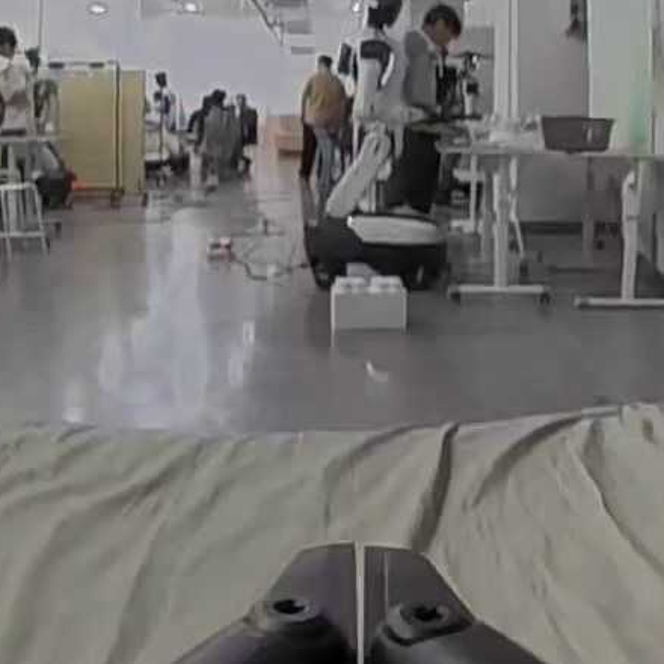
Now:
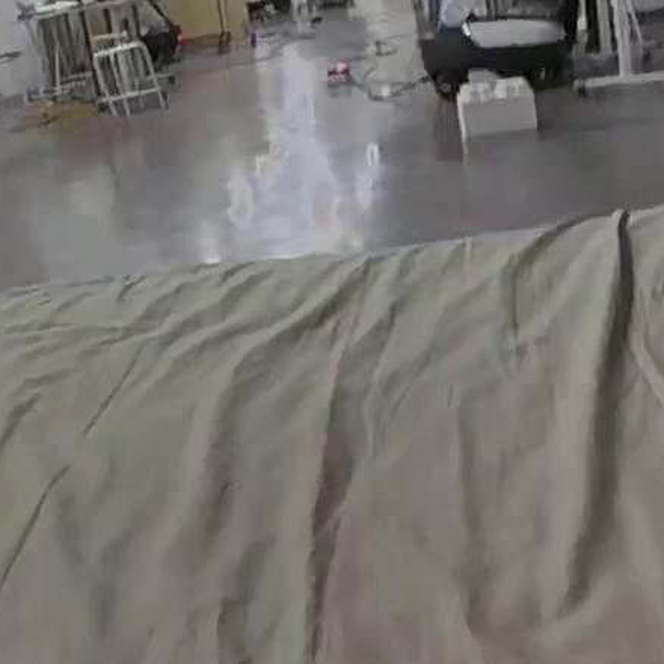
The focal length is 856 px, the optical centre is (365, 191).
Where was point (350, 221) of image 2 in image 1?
[218, 396]
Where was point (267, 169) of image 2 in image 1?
[142, 332]
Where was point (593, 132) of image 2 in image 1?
[462, 336]
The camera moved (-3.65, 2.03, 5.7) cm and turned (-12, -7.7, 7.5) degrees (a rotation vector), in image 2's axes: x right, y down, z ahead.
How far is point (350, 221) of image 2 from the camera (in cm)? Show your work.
Same point in image 1: (218, 396)
Lens distortion: small
With the camera's turn undone = (218, 396) rotated by (12, 7.7, -7.5) degrees = (352, 221)
Disparity in x = 352 − 350 = 2 px, too small to triangulate
Depth by eye ≈ 279.8 cm
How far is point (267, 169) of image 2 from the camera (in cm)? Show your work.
Same point in image 1: (142, 332)
Lens distortion: small
With the camera's turn undone = (142, 332) rotated by (12, 7.7, -7.5) degrees = (272, 170)
Disparity in x = 272 − 267 = 5 px, too small to triangulate
Depth by eye ≈ 361.3 cm
